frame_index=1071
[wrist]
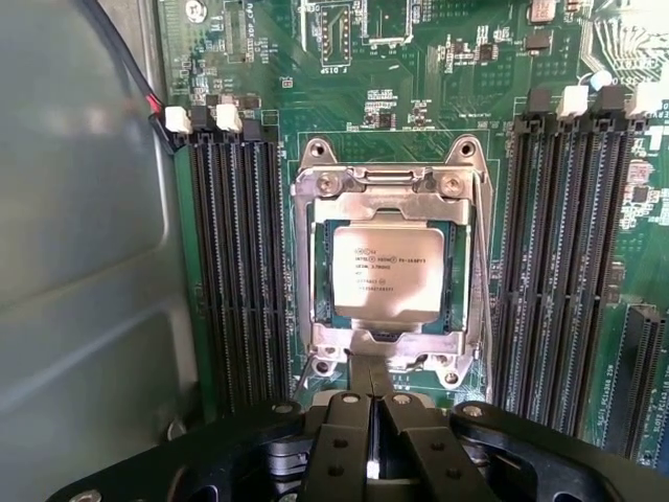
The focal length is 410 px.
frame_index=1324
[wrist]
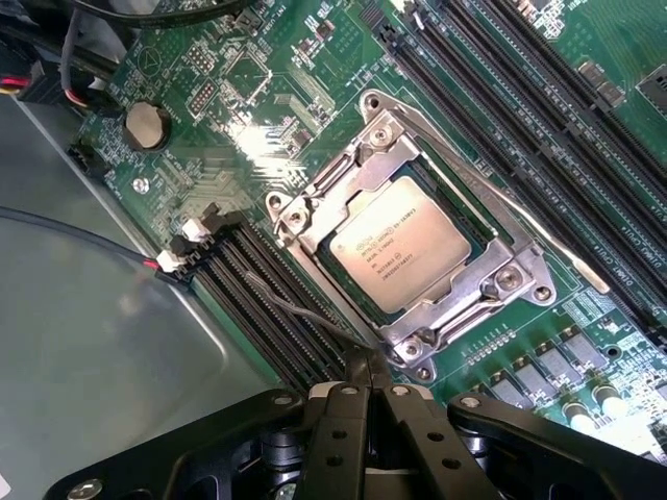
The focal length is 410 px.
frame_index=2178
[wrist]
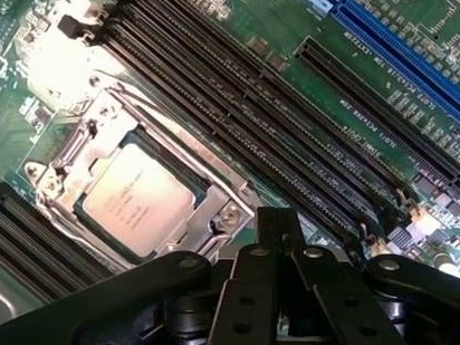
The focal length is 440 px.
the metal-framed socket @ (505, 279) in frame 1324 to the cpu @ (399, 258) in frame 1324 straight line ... 3.9 centimetres
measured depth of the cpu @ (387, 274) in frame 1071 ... 16.1 centimetres
